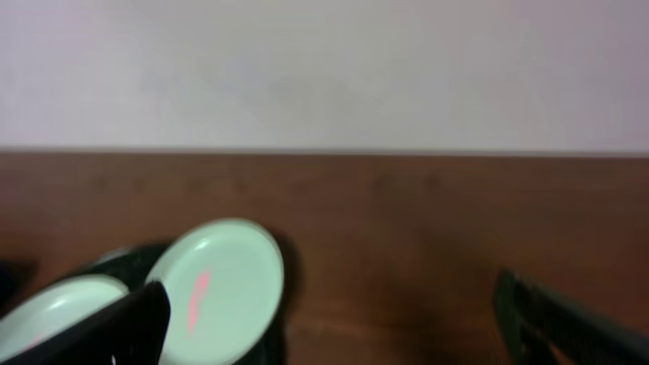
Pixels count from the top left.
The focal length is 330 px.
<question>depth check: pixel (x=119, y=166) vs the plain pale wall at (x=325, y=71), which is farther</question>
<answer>Between pixel (x=119, y=166) and the plain pale wall at (x=325, y=71), the object deeper in the scene is pixel (x=119, y=166).</answer>
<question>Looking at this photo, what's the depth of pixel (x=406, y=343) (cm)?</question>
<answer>Pixel (x=406, y=343) lies at roughly 36.3 cm from the camera.</answer>
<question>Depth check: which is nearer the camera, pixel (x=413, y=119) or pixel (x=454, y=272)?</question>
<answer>In this photo, of pixel (x=413, y=119) and pixel (x=454, y=272), the one closer to the camera is pixel (x=454, y=272).</answer>
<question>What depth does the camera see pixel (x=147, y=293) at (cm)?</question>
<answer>The depth of pixel (x=147, y=293) is 8.6 cm.</answer>
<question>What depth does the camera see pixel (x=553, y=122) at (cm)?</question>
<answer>Relative to the camera, pixel (x=553, y=122) sits at a depth of 54.5 cm.</answer>
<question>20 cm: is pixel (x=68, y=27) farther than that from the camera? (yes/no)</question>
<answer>Yes.</answer>
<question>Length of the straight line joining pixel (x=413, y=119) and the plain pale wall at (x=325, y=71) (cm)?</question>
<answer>The estimated distance from the plain pale wall at (x=325, y=71) to pixel (x=413, y=119) is 17.4 cm.</answer>
